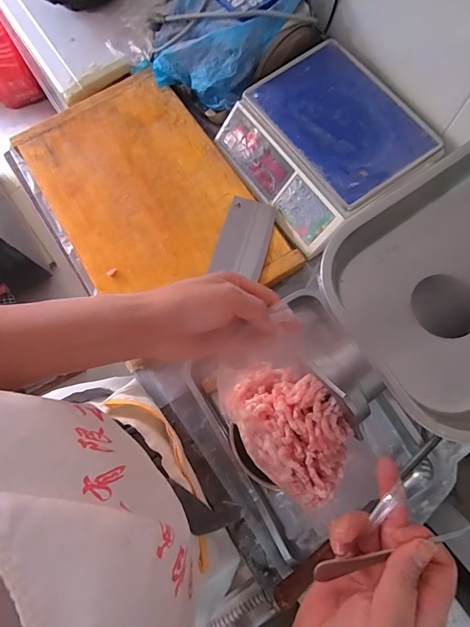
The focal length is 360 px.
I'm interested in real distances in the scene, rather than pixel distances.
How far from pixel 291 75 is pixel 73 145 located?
48.7 centimetres

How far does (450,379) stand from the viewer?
28.8 cm

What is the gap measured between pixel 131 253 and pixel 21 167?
367mm

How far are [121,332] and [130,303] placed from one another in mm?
26

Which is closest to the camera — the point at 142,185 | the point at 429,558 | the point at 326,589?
the point at 429,558

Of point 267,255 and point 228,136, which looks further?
point 228,136

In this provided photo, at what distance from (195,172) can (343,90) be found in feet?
1.06

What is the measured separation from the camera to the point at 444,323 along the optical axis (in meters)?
0.31

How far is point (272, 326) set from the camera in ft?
1.16

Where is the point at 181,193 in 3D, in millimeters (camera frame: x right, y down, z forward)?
(-110, -245, 747)

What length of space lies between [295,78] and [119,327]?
670 millimetres

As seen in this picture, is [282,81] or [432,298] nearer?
[432,298]

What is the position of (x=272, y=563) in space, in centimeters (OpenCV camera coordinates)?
(6.1, 41.0, 60.0)

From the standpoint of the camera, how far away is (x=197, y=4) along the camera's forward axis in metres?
0.76

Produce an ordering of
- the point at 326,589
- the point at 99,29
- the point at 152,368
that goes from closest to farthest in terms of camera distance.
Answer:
1. the point at 326,589
2. the point at 152,368
3. the point at 99,29

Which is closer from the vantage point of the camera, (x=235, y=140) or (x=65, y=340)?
(x=65, y=340)

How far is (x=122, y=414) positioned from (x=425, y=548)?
35.1cm

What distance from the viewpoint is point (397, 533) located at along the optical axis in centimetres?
28.4

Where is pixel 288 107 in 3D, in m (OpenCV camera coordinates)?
(0.103, -0.393, 0.698)

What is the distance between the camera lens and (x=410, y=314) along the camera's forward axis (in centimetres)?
31.3

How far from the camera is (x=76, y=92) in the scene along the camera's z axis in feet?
2.79

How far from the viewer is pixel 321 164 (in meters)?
0.67

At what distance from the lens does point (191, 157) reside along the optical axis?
2.551ft
